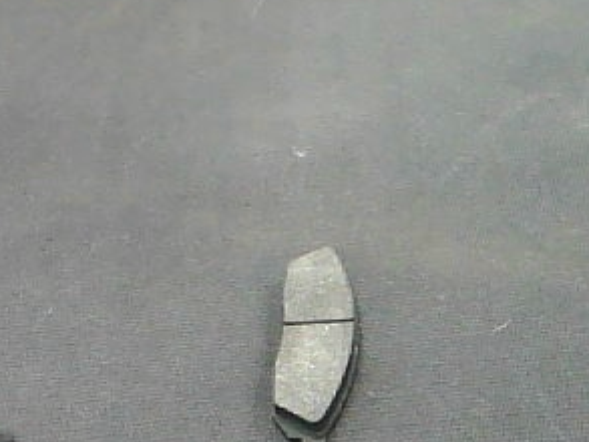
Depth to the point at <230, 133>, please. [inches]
22.5 inches.

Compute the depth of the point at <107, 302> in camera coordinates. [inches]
19.0 inches.

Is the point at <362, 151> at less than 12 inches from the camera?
Nope.

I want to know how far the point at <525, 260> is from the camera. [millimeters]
473 millimeters.

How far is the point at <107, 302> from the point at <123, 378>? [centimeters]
5.0 centimeters.

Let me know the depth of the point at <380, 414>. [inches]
16.4 inches.

